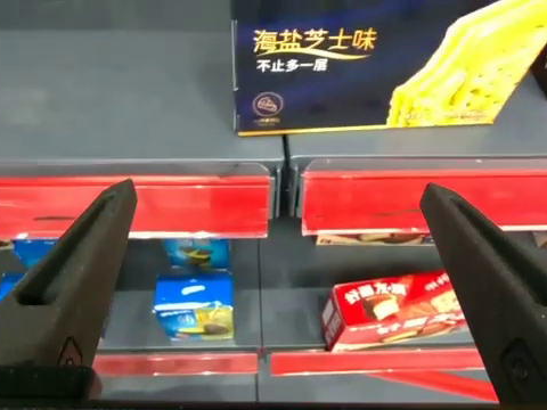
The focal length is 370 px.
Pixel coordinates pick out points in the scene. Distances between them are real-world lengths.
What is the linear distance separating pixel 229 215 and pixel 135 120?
8.7 centimetres

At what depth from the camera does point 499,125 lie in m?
0.244

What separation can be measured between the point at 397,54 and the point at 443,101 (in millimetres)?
50

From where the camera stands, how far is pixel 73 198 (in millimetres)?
215

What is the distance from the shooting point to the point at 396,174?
0.727 ft

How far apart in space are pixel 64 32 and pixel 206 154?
0.565 feet

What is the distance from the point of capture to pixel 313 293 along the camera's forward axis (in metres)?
0.597

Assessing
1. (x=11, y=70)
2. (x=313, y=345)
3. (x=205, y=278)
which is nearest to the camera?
(x=11, y=70)

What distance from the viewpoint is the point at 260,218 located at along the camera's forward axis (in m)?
0.230

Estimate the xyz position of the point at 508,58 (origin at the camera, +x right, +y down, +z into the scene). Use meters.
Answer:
(0.127, -0.079, 0.206)

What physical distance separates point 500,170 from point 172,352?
48.4 cm

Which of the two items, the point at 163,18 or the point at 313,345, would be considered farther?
the point at 313,345

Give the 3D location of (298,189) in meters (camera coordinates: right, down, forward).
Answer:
(0.015, -0.009, 0.228)

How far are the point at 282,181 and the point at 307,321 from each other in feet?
1.300

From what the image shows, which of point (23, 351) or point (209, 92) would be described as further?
point (209, 92)

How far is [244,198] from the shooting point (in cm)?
22.2

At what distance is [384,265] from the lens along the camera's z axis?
24.69 inches

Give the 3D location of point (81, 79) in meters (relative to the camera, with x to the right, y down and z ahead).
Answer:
(-0.135, -0.088, 0.253)

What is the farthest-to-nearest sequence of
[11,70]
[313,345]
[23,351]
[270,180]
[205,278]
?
[313,345] > [205,278] > [11,70] > [270,180] > [23,351]

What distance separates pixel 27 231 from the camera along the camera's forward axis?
22.2cm

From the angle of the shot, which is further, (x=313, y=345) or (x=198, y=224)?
(x=313, y=345)

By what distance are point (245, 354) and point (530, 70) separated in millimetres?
481

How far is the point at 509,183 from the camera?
0.230 m
